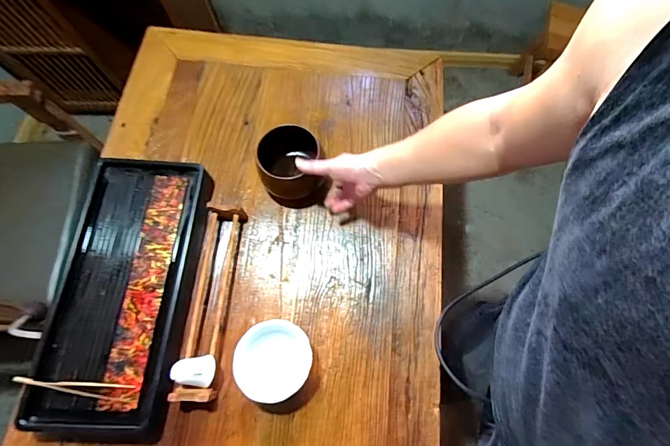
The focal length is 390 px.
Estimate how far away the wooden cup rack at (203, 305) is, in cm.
69.8
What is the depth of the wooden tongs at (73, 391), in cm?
59.6
